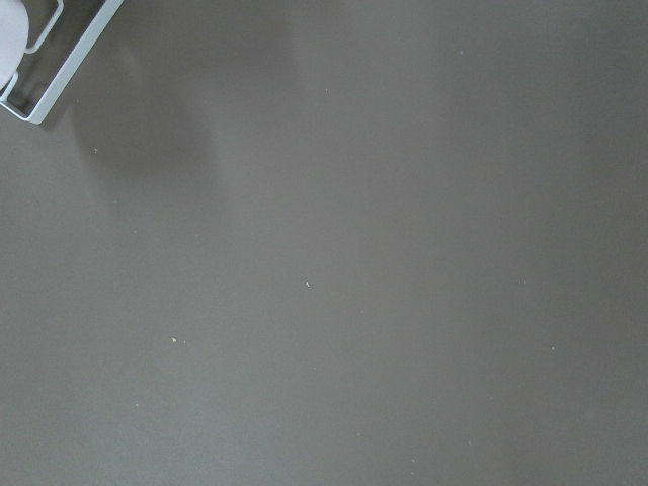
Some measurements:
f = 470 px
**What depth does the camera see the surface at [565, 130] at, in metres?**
The surface at [565, 130] sits about 0.339 m away.

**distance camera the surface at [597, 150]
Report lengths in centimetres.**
Estimated at 34.0 cm.

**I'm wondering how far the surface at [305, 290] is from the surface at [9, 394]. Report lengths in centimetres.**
It comes to 24.6 cm.

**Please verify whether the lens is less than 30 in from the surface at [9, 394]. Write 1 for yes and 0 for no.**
1

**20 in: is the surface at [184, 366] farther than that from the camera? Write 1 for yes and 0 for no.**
0

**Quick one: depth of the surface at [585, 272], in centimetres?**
About 34.6 cm from the camera.

